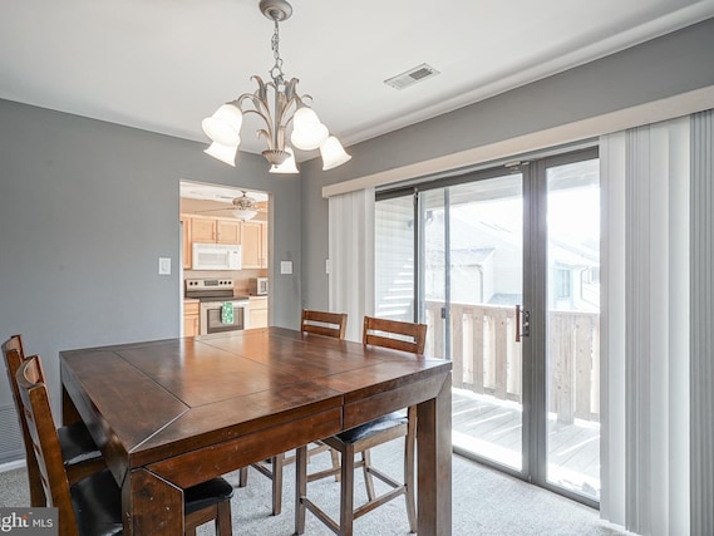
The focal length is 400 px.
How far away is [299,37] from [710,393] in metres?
2.35

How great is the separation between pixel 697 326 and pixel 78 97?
3.53m

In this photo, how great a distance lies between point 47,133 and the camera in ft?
9.06

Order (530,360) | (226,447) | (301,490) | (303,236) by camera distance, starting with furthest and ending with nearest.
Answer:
(303,236) > (530,360) > (301,490) > (226,447)

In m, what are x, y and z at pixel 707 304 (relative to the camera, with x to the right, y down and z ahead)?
(1.44, 0.15, 1.60)

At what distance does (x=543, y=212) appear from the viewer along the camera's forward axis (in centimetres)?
229

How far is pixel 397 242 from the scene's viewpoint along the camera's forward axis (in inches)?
129

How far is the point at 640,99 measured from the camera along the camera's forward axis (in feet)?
5.96

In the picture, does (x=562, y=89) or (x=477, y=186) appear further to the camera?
(x=477, y=186)

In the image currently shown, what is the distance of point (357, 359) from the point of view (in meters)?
1.72

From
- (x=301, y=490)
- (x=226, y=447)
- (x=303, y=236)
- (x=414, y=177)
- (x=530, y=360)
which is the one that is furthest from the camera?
(x=303, y=236)

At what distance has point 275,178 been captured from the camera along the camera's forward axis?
383 cm

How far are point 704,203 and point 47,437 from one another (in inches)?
92.0

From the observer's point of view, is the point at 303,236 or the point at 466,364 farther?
the point at 303,236

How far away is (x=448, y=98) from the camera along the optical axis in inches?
98.7

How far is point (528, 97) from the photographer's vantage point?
88.6 inches

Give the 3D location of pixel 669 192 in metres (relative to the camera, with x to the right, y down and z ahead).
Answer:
(1.37, -0.33, 1.71)

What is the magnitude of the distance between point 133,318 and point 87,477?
1892mm

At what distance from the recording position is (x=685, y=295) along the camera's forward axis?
1.68 m

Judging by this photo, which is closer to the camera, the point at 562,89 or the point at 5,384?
the point at 562,89

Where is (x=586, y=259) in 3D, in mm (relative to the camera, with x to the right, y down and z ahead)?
(1249, -48, 2147)

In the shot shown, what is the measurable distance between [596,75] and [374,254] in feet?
6.05

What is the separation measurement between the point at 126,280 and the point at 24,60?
1.47 metres
